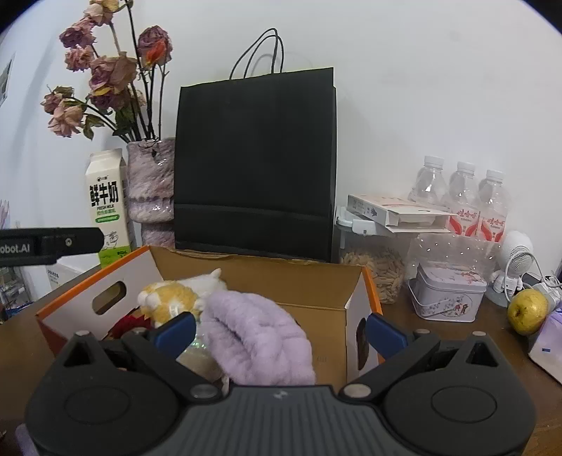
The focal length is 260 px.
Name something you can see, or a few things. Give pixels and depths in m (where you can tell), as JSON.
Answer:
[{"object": "table", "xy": [446, 328], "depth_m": 0.303}, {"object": "little white fan", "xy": [516, 260]}, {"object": "small tin", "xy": [450, 295], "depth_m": 0.304}, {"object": "yellow-green fruit", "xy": [527, 310]}, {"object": "flat carton", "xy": [397, 210], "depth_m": 0.280}]

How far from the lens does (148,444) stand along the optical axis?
1.37 inches

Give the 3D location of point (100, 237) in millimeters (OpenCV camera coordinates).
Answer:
(-134, -11, 159)

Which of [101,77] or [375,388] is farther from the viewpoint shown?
[101,77]

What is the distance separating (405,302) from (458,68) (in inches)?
16.84

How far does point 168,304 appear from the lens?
0.23 metres

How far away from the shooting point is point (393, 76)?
34.0 cm

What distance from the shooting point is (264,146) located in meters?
0.34

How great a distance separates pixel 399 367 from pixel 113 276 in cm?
34.9

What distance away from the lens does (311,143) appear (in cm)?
31.3

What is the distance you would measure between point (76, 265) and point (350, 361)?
985 millimetres

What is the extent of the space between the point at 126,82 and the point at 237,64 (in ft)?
0.68

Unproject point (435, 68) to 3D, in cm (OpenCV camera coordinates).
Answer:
(26.6, -32.2, 30.9)

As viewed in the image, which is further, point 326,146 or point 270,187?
point 270,187

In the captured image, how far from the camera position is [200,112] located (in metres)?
0.35

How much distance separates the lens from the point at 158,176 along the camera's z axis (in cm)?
39.5

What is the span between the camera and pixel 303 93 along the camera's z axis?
29.2cm

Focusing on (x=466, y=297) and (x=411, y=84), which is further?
(x=411, y=84)
